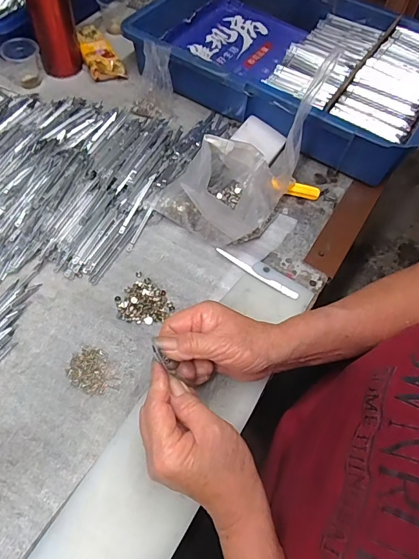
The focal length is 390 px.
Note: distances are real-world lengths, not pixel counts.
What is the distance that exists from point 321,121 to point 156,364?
0.347 meters

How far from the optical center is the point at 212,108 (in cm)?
56.3

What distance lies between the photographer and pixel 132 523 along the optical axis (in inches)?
12.36

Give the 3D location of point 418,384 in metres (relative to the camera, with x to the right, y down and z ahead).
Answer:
(0.128, 0.064, 0.244)

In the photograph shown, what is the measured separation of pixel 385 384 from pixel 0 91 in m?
0.609

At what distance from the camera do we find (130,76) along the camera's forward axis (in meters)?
0.580

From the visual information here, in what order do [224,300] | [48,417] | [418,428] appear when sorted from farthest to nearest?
1. [224,300]
2. [48,417]
3. [418,428]

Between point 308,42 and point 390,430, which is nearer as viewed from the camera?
point 390,430

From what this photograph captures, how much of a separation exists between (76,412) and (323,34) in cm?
62.0

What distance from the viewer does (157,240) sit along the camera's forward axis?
44.8 cm

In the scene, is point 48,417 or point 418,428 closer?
point 418,428

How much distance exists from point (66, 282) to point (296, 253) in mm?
264

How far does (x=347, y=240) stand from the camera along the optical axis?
462 mm

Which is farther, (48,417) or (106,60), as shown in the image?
(106,60)

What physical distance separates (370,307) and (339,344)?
0.042 m

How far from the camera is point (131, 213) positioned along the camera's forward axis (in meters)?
0.455

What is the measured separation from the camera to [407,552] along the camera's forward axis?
0.199m

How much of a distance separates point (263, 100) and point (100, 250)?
277 mm

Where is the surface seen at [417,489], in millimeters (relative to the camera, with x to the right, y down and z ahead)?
(108, 109, 208)

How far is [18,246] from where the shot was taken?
1.370 feet

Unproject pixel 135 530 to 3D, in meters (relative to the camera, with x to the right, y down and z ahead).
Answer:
(-0.061, 0.202, 0.312)

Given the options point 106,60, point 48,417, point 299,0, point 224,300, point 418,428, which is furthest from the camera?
point 299,0

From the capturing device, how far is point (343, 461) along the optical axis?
271 mm
